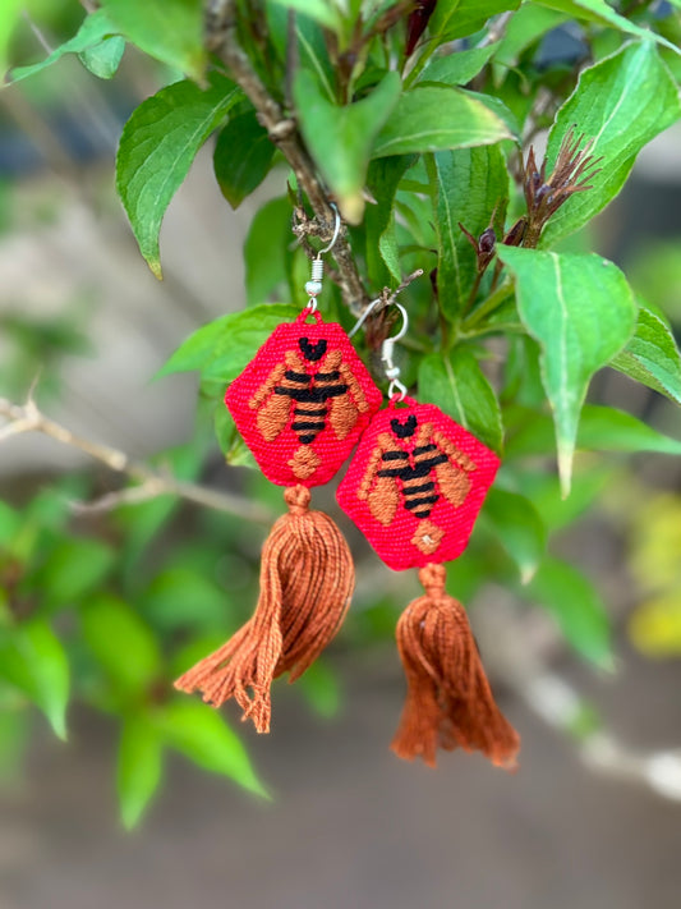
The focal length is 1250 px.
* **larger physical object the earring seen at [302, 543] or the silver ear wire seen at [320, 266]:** earring
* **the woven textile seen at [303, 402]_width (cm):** 2.3
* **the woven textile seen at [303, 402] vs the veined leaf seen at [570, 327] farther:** woven textile
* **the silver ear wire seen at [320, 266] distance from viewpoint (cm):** 19.3
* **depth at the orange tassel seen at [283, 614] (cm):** 20.7
